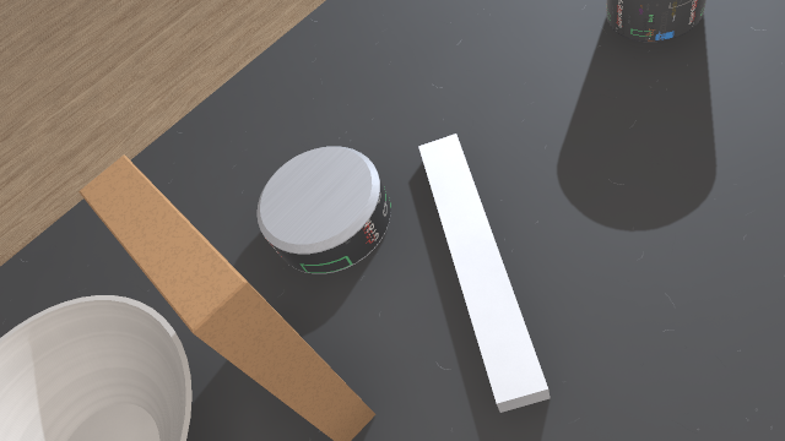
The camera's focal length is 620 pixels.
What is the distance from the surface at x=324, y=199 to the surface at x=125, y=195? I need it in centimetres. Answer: 15.4 cm
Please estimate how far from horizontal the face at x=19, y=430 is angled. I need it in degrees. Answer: 46 degrees
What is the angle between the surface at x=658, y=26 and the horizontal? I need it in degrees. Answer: 90 degrees
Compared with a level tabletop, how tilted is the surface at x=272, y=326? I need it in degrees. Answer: 90 degrees
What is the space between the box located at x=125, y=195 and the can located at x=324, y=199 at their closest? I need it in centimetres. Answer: 2.9 cm
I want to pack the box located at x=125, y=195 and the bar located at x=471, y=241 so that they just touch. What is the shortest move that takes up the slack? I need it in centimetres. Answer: 6.6 cm
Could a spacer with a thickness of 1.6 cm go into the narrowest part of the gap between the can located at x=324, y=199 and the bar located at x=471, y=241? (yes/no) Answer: yes
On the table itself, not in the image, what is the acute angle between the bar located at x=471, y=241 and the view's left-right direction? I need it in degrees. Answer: 79 degrees
